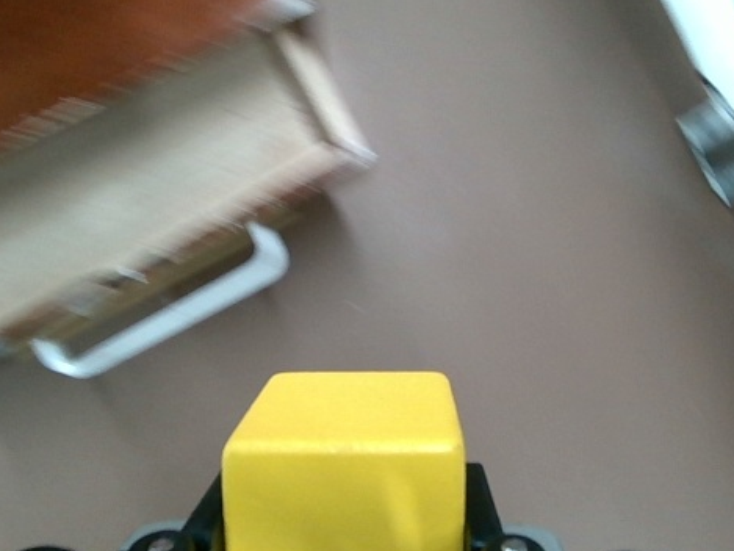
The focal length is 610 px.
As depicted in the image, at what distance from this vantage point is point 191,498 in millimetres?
551

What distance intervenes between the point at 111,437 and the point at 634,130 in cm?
56.6

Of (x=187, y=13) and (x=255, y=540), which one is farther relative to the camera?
(x=187, y=13)

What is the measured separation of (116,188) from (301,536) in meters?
0.362

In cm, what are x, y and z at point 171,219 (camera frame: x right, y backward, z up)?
(-13.5, -42.7, 3.9)

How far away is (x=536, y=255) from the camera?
567 mm

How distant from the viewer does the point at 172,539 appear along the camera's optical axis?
12.0 centimetres

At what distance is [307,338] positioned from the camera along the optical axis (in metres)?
0.560

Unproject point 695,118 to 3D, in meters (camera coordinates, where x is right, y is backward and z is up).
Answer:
(0.320, -0.570, 0.153)

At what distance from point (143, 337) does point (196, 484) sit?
8.03 inches

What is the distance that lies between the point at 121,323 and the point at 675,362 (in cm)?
48.9

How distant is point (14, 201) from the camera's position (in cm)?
42.1

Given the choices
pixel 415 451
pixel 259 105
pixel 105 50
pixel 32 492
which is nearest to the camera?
pixel 415 451

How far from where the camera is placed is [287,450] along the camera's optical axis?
124mm

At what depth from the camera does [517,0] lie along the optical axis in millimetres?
578

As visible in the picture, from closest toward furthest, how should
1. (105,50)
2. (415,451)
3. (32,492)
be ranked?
(415,451)
(105,50)
(32,492)

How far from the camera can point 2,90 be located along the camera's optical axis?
1.149ft

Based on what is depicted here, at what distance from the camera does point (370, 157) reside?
56.2 cm

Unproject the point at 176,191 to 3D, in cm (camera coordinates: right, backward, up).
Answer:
(-13.5, -43.5, 5.9)

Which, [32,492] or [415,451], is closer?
[415,451]

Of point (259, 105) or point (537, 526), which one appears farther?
point (537, 526)

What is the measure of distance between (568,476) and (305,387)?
1.561ft

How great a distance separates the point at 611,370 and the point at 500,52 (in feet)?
1.057
